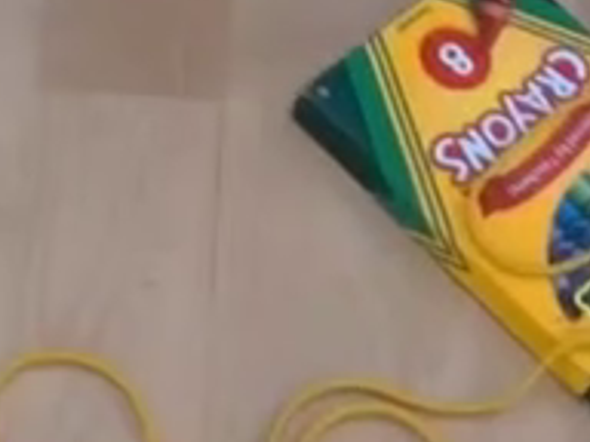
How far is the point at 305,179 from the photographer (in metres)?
0.248

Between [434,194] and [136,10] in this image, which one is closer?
[434,194]

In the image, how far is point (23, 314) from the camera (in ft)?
0.727

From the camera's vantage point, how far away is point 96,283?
0.748ft

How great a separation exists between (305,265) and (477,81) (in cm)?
6.4

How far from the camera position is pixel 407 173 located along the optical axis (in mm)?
242

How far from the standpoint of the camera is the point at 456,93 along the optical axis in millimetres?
253

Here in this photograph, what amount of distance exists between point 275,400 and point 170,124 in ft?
0.244

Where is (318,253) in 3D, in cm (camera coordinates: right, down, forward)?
(0.5, 0.8, 24.0)

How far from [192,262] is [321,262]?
1.21 inches

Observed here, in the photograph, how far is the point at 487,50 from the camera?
0.260 m

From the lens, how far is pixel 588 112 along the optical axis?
25.6 cm

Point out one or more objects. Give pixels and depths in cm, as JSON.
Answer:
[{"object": "crayon box", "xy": [554, 167], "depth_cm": 24.8}]

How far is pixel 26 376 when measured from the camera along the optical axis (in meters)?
0.216

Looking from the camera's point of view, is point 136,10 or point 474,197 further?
point 136,10

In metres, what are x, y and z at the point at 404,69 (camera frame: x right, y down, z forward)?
(0.026, -0.036, 0.254)

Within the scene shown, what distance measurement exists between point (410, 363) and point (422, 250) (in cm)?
2.9
